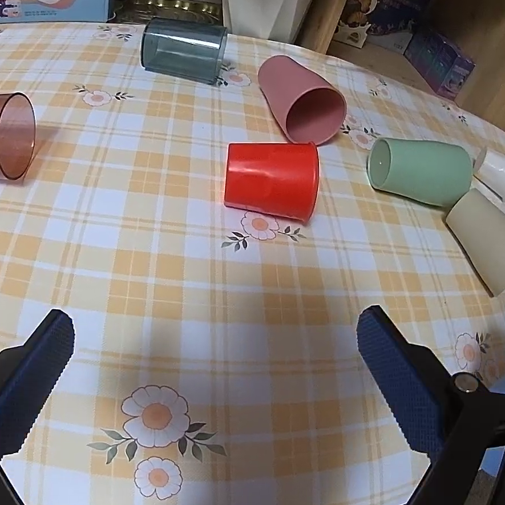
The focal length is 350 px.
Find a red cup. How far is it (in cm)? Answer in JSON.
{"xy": [267, 178], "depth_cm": 25.2}
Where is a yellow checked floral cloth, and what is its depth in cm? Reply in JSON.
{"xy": [217, 405], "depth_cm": 18.8}
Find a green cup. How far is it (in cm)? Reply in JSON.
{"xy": [432, 173], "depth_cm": 30.4}
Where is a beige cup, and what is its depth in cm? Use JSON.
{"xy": [499, 248], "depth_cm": 25.9}
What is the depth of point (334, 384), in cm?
20.8
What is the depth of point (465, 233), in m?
0.299
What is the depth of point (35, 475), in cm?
13.6
